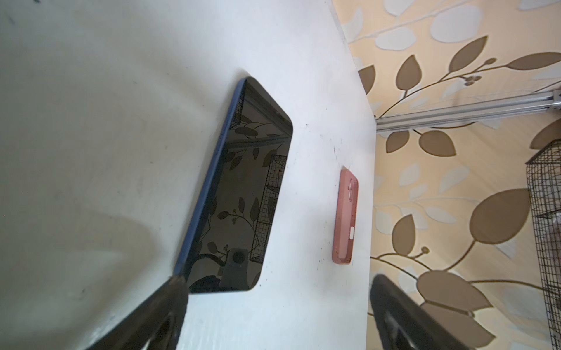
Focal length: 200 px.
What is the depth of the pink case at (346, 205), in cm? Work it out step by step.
Physical size ≈ 15.1 cm
Edges: (341, 263), (350, 172)
Size in the image = sqrt((350 - 341)^2 + (263 - 172)^2) = 91 px
Distance = focal length * physical size / size in the image = 200 * 15.1 / 91 = 33.2 cm
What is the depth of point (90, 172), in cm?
8.5
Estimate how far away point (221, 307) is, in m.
0.140
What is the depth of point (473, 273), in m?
0.463
